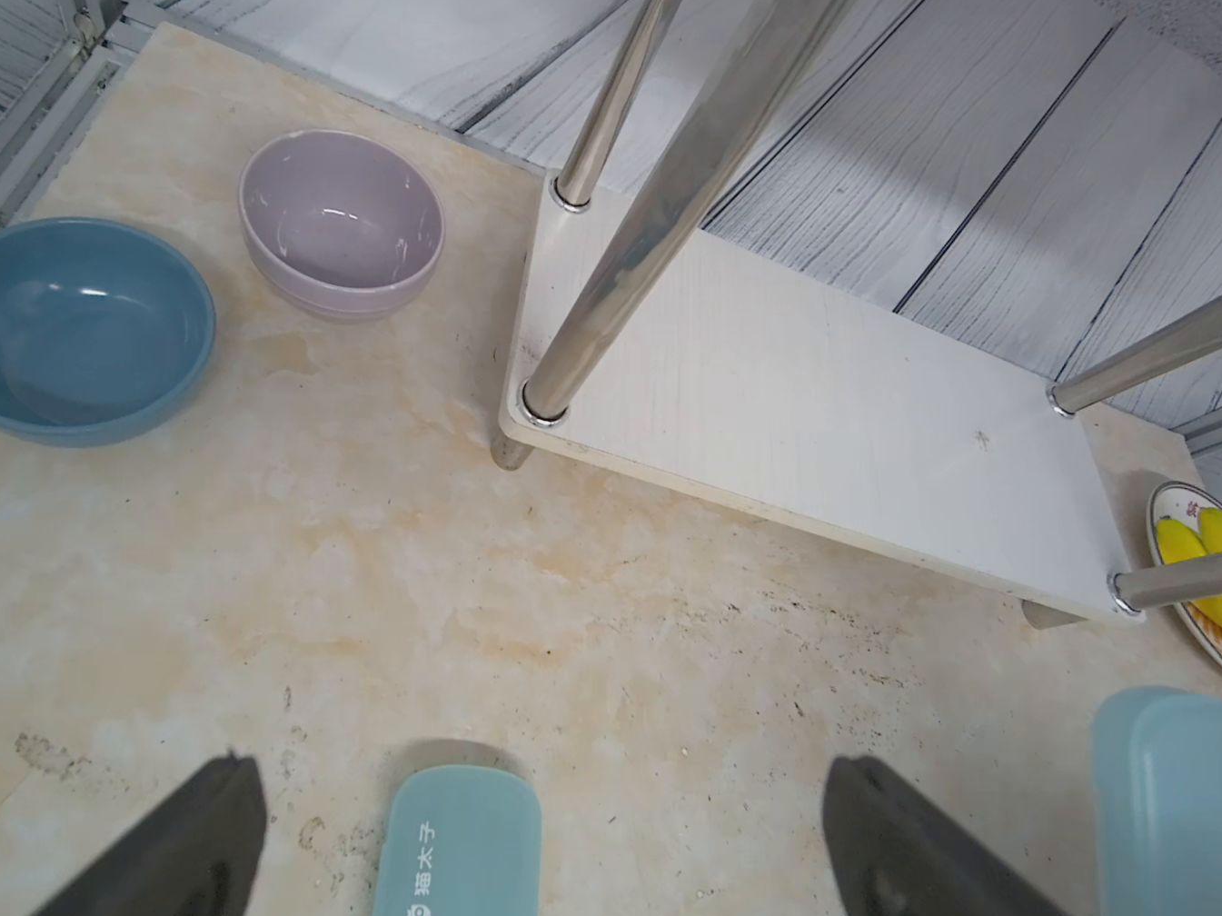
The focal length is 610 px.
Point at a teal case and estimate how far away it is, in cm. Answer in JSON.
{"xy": [459, 879], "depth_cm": 27.6}
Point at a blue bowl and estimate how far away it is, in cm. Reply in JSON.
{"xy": [64, 333], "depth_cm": 31.9}
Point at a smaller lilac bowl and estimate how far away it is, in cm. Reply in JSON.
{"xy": [343, 216], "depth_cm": 39.0}
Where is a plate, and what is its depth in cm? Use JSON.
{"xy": [1179, 500], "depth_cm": 59.9}
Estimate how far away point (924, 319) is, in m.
0.63
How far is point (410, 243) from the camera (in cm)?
38.5
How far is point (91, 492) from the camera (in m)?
0.30
